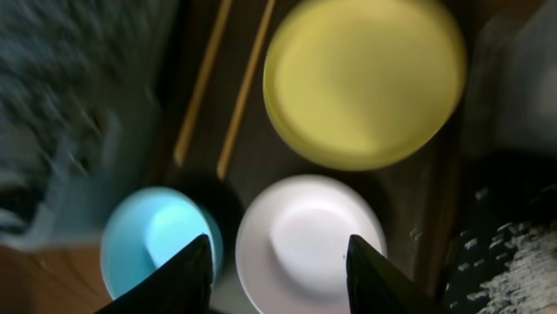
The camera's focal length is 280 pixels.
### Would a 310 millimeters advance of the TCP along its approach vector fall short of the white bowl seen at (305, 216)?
nope

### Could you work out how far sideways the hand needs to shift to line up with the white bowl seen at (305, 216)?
Roughly 0.027 meters right for the white bowl seen at (305, 216).

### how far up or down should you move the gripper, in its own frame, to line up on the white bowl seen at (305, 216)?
The up/down offset of the white bowl seen at (305, 216) from the tool axis, in the end effector's frame, is 0.097 meters down.

